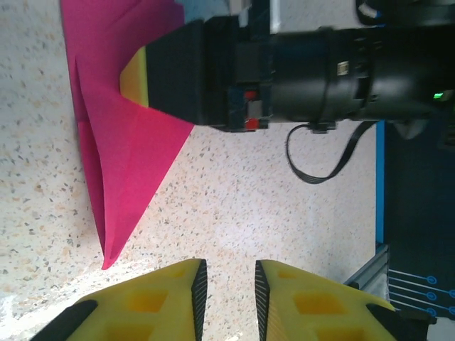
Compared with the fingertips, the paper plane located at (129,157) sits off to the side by 7 cm to the left.
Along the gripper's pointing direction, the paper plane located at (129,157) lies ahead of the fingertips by 11 cm.
